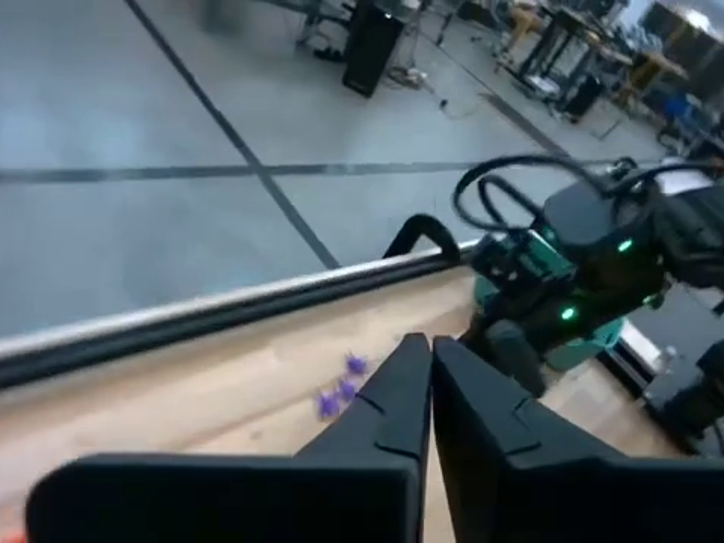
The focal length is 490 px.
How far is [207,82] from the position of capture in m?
2.746

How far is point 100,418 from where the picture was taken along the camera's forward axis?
0.371m

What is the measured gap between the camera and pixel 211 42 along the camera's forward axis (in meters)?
3.164

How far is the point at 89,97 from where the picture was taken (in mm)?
2175

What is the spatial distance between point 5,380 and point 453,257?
536mm

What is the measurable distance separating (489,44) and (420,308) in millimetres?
6536

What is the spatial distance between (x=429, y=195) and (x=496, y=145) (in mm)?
1524

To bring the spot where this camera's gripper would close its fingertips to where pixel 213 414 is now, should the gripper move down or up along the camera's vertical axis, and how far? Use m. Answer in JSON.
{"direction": "down", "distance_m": 0.098}

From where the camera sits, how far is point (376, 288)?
620 mm

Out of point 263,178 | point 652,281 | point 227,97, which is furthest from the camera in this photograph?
point 227,97

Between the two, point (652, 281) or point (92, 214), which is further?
point (92, 214)

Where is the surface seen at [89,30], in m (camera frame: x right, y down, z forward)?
(-1.407, -1.247, 2.604)

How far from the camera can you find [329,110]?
3.221 meters

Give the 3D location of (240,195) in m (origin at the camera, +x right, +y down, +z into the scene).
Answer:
(-0.514, -0.325, 2.121)

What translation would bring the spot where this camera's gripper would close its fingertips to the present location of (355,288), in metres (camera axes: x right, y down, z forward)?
(-0.024, 0.001, 0.483)

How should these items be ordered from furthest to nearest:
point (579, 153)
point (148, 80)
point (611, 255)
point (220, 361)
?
point (579, 153), point (148, 80), point (220, 361), point (611, 255)

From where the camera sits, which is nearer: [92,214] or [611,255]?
[611,255]

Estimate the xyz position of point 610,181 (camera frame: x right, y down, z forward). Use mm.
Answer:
(176, -64, 335)

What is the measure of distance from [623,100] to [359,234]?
4.361 meters

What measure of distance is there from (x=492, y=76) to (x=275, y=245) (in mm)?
4580

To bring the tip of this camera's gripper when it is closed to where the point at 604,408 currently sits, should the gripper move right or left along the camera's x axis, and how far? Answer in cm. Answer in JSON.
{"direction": "right", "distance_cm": 31.3}

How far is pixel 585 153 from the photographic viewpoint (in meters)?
4.868

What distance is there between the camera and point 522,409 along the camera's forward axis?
0.223 ft

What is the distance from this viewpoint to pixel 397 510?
0.035 m

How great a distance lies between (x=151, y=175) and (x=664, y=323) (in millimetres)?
1925

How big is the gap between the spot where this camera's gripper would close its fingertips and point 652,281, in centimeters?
31.8
